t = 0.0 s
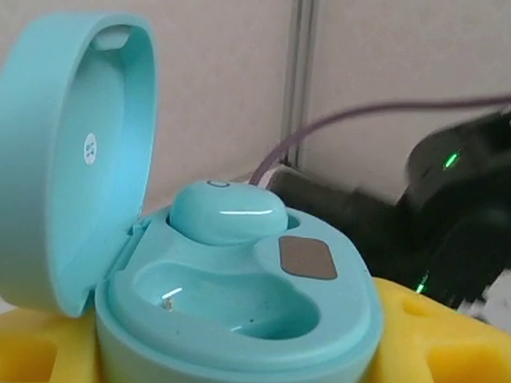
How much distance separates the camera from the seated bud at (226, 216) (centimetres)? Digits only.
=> 8.9
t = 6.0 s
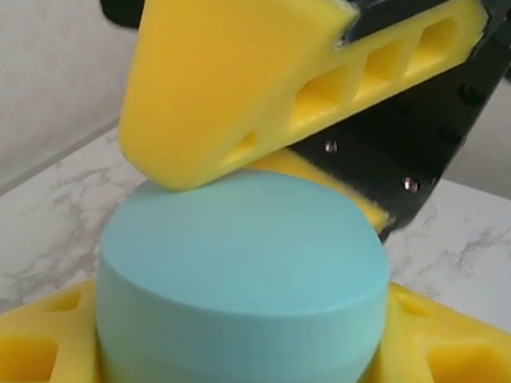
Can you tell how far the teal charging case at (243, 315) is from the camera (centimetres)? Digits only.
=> 5.7
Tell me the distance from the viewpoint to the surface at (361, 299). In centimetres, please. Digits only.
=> 6.5
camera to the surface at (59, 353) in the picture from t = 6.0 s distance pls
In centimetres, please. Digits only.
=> 6.5
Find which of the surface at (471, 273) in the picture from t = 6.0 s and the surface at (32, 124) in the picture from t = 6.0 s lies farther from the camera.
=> surface at (32, 124) in the picture from t = 6.0 s
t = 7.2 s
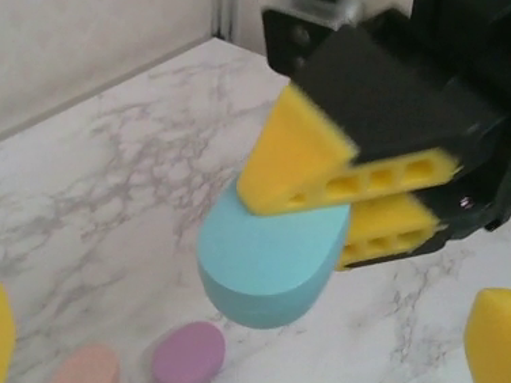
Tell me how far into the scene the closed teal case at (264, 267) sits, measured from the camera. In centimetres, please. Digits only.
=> 15.4
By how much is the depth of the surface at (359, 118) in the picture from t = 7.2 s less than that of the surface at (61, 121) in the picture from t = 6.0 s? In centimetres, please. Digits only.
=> 59.5
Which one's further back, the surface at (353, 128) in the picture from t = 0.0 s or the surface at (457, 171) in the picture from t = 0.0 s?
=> surface at (353, 128) in the picture from t = 0.0 s
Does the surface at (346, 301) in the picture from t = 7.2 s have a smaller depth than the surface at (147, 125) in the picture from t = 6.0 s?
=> No.
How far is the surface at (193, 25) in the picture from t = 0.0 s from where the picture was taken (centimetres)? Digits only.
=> 75.4
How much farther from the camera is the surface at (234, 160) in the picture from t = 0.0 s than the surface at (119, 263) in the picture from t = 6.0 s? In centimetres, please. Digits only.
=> 89.4
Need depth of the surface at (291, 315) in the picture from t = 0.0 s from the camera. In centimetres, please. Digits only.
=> 7.2
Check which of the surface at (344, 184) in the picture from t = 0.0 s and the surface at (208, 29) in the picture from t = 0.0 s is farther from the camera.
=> surface at (344, 184) in the picture from t = 0.0 s
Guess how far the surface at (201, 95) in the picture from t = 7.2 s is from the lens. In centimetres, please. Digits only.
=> 73.3
